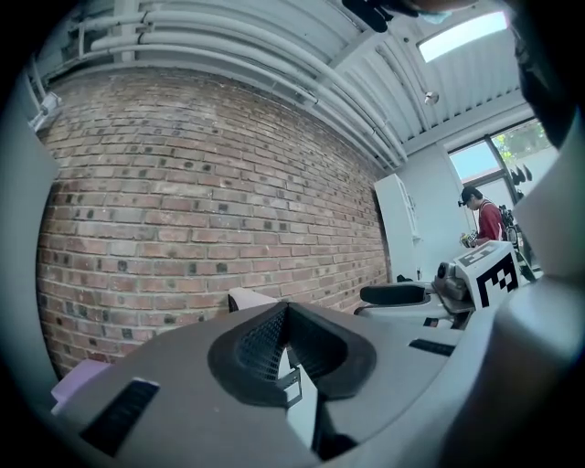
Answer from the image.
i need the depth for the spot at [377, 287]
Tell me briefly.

The depth is 7.3 in.

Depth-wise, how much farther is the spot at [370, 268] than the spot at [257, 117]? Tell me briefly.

Depth difference is 12.9 in.

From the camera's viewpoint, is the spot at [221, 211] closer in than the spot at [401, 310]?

no

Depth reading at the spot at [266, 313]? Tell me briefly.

Estimated at 3.5 in.

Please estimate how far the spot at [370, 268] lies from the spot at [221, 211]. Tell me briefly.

Around 46.2 in.

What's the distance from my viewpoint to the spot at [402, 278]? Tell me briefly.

Roughly 36.7 in.

